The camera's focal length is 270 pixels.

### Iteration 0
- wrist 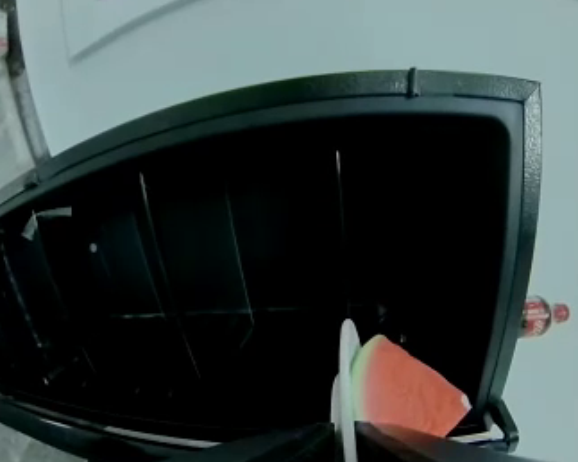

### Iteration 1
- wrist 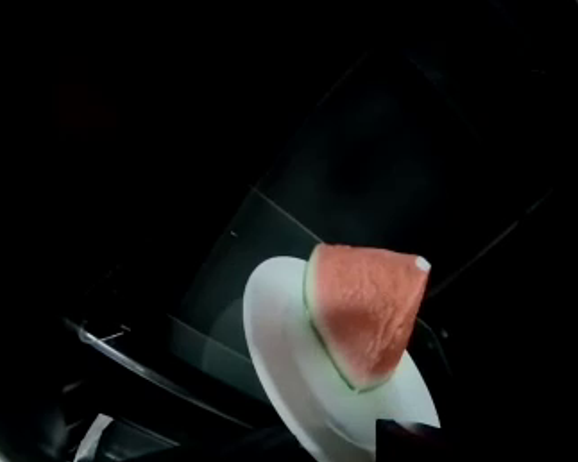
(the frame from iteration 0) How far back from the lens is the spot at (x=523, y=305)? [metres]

0.198 m

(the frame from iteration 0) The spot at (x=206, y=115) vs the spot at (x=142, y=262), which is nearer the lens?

The spot at (x=206, y=115)

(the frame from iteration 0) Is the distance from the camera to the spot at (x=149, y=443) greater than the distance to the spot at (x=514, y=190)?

Yes

